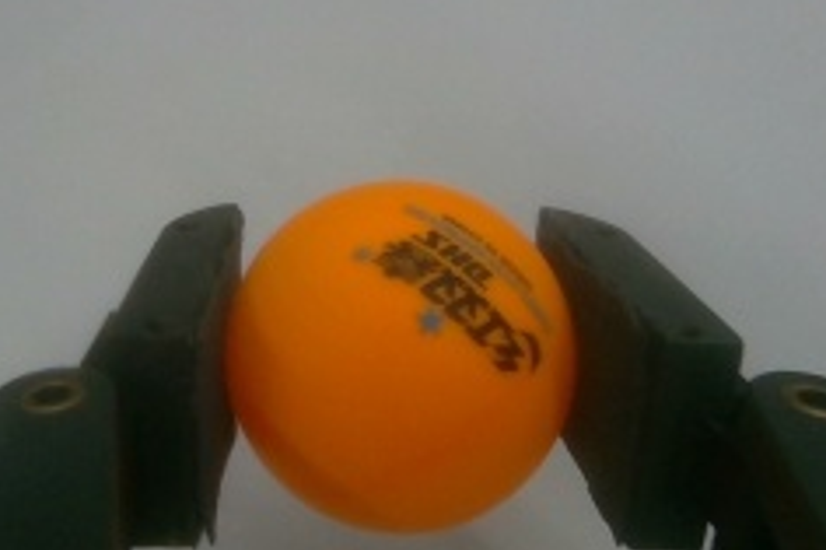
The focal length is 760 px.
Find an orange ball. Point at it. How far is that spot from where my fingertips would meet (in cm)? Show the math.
Where the fingertips would meet: at (377, 258), depth ≈ 11.2 cm
Orange ball: at (397, 334), depth ≈ 6.7 cm
Forward = object depth - fingertip depth = 6.7 - 11.2 = -4.5 cm
Right of the fingertips ≈ -0.2 cm
Down from the fingertips ≈ 0.4 cm
Straight-line distance = √(forward² + right² + down²) = √((-4.5)² + (-0.2)² + 0.4²) = 4.5 cm
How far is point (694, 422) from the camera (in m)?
0.069
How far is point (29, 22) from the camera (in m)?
0.216
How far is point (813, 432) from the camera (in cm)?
6.1
